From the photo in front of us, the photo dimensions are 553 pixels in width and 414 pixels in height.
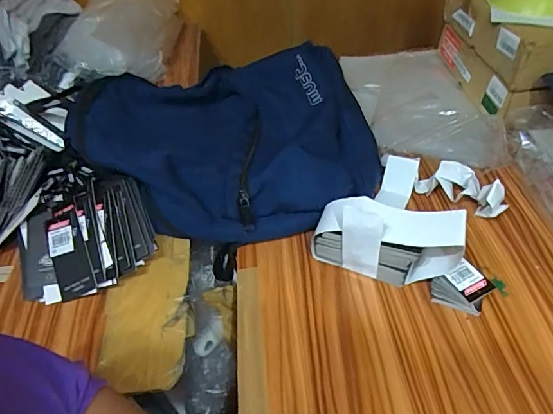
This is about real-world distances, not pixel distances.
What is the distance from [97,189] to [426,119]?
0.466m

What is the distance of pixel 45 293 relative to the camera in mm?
526

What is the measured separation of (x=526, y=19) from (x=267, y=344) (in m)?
0.566

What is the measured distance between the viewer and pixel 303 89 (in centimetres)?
66.0

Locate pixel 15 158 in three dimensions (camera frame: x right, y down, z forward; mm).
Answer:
(-389, -72, 645)

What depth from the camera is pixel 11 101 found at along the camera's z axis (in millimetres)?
656

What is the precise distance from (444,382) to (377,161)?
31.1 centimetres

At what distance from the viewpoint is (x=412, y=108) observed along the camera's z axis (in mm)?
659

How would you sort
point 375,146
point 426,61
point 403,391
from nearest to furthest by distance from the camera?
1. point 403,391
2. point 375,146
3. point 426,61

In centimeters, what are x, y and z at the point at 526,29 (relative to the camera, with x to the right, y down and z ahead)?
(34.2, -24.2, 59.2)

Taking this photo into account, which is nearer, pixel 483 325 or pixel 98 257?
pixel 483 325

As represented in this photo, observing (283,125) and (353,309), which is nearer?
(353,309)

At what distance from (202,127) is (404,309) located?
1.281 ft

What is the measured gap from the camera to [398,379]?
1.425 ft

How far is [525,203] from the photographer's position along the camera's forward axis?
570 millimetres

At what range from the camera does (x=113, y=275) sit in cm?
51.8

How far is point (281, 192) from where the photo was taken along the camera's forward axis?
0.540 m

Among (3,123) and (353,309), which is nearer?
(353,309)

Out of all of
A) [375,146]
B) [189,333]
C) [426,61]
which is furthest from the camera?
[426,61]

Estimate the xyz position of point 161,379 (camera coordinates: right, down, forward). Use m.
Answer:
(-0.118, 0.177, 0.443)

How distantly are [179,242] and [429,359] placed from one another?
334 millimetres

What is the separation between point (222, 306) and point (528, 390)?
349mm

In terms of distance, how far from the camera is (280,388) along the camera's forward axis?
433 mm
